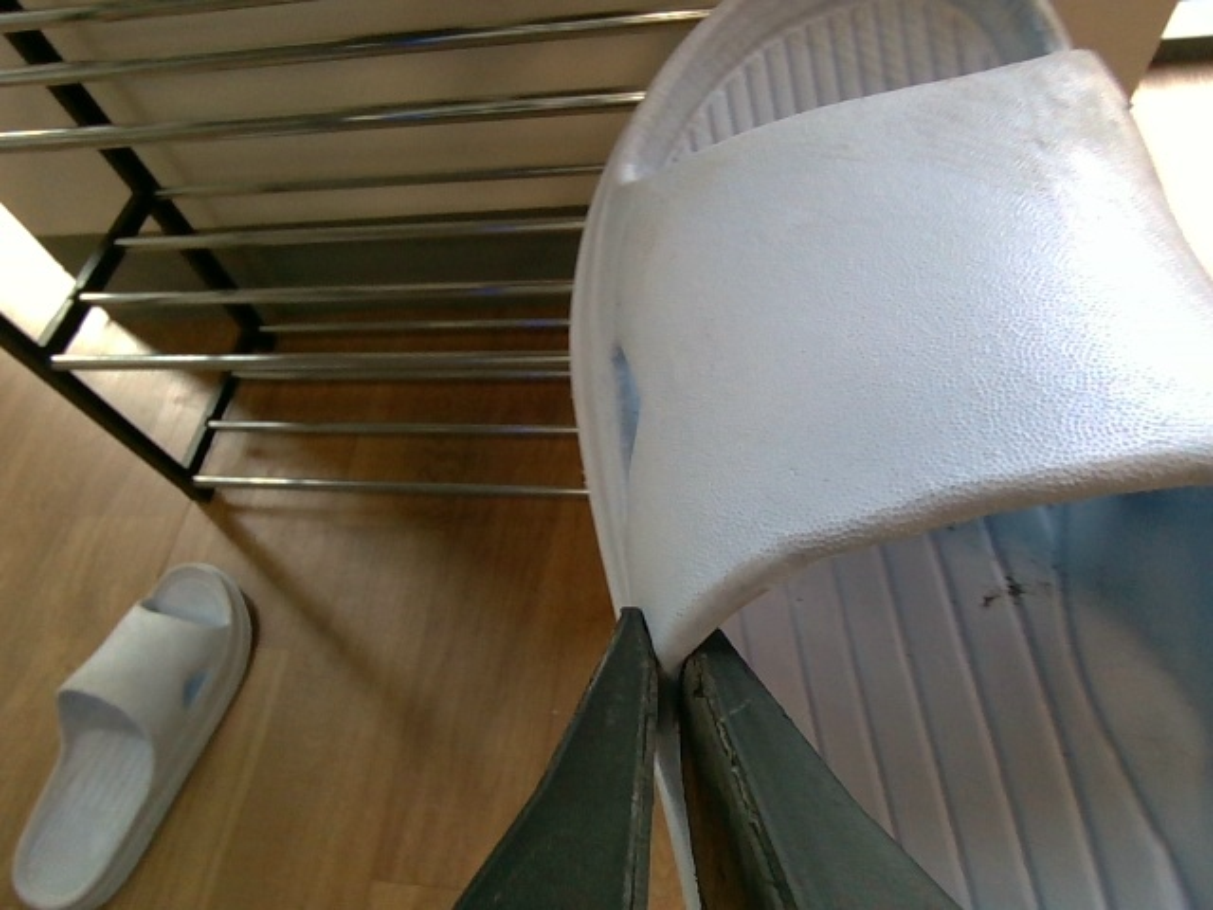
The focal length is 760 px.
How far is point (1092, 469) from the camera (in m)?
0.068
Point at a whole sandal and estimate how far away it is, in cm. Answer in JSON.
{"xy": [124, 728], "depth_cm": 56.7}
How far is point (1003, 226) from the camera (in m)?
0.086
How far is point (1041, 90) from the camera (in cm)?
9.9
